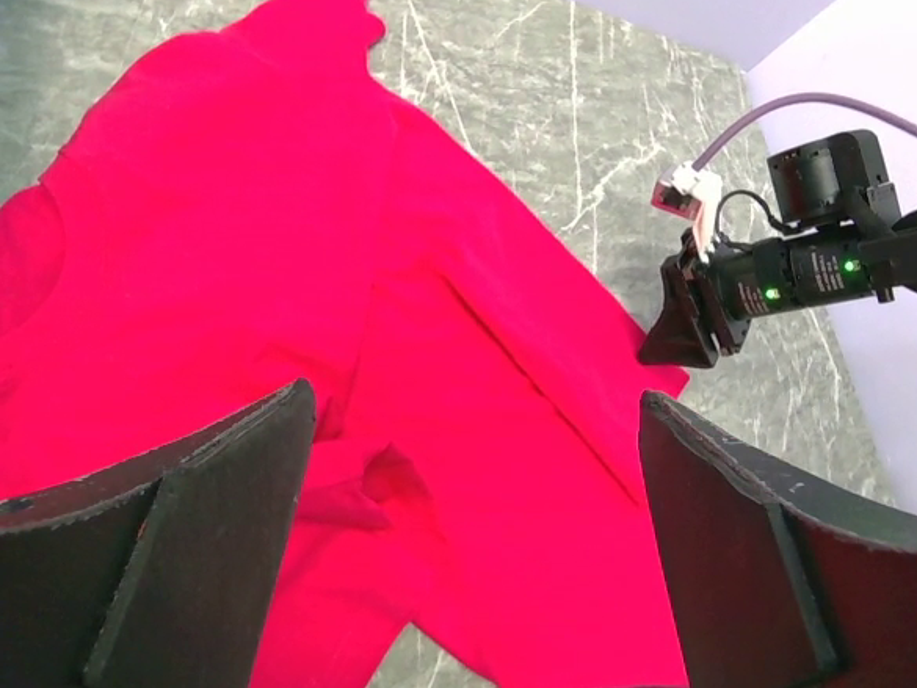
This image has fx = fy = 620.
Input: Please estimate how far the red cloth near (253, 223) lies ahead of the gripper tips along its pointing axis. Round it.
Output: 24 cm from the fingertips.
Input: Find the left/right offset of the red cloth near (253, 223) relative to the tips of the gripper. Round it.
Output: Maybe 17 cm to the left.
